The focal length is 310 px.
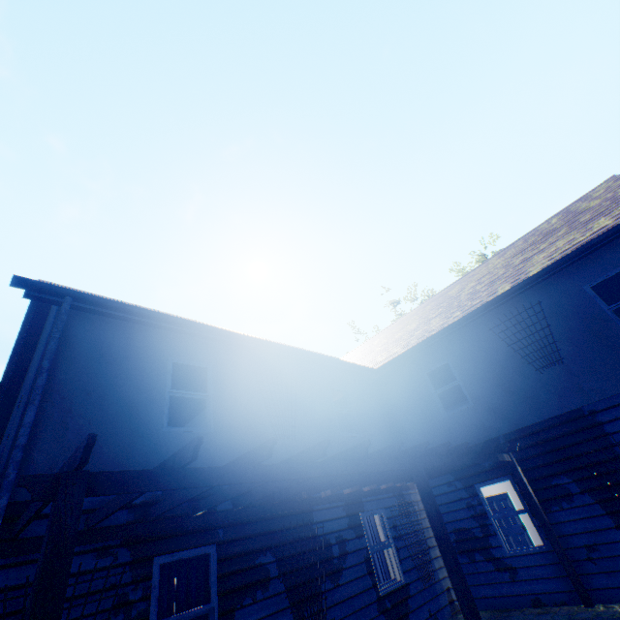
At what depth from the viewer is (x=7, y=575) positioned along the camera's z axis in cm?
376

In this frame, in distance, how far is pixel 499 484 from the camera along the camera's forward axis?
557 inches

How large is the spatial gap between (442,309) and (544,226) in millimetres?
5708

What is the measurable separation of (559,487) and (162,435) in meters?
9.10

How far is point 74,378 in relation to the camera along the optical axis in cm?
539

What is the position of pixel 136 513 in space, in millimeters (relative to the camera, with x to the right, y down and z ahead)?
(-2754, 3230, 4910)

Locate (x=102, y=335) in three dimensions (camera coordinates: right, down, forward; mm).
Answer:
(-4098, 506, 6113)

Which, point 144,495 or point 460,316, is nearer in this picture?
point 144,495

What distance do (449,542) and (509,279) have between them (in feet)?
27.1

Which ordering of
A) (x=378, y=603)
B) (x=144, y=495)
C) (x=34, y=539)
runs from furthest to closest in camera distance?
(x=378, y=603) > (x=144, y=495) > (x=34, y=539)

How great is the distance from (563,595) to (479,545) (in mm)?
1772

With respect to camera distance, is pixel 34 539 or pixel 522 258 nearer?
pixel 34 539

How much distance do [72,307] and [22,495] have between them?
10.5 ft

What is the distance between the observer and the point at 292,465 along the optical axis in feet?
11.7

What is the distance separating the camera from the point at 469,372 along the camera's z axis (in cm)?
964

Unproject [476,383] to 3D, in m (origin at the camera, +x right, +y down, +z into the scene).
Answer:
(5.05, 2.22, 9.41)

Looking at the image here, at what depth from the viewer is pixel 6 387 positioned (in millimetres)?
10992

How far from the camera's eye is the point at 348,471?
161 inches

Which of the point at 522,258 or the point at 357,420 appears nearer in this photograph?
the point at 357,420

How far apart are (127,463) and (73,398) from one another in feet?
4.67

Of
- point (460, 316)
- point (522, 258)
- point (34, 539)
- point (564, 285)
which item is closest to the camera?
point (34, 539)

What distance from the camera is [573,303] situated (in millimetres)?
8219

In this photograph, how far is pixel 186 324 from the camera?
712 centimetres
